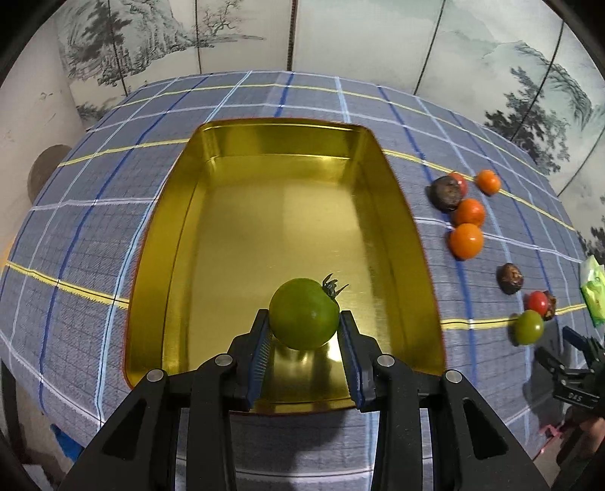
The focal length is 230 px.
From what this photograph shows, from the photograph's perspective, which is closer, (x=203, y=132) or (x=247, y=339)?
(x=247, y=339)

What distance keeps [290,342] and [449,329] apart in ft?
0.451

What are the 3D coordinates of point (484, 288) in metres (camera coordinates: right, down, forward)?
(0.185, 0.034, 0.181)

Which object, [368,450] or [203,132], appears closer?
[368,450]

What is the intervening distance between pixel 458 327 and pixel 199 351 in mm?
205

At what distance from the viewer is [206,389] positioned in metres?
0.060

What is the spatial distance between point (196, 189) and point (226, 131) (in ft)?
0.215

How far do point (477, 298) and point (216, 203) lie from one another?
0.264 metres

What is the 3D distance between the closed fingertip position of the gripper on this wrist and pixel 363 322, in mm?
54

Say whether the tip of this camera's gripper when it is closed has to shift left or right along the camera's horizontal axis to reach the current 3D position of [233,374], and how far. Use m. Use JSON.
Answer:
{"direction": "left", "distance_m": 0.024}

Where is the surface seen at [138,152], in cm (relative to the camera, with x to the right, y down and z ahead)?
(-22.9, -14.4, 24.1)

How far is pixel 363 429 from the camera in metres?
0.120

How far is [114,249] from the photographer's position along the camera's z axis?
0.167 m

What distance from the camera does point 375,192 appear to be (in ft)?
0.671

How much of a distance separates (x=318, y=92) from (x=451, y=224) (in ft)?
1.109

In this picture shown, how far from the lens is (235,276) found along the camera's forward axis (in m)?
0.167

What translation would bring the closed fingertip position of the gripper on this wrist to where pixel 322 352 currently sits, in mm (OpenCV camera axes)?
(13, 31, 16)

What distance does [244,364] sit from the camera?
0.247ft

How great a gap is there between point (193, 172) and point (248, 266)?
0.360 ft

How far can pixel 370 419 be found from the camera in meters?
0.124

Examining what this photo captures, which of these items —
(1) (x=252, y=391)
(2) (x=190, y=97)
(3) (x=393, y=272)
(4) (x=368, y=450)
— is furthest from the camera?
(2) (x=190, y=97)

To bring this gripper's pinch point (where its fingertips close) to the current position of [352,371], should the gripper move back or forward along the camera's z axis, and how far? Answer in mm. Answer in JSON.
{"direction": "back", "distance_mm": 53}

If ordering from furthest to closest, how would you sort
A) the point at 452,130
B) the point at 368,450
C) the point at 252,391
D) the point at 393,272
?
1. the point at 452,130
2. the point at 393,272
3. the point at 368,450
4. the point at 252,391

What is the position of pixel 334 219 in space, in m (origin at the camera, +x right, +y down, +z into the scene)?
(0.028, -0.031, 0.202)

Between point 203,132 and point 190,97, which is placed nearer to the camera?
point 203,132

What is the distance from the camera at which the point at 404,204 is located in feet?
0.501

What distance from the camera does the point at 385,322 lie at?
16.0cm
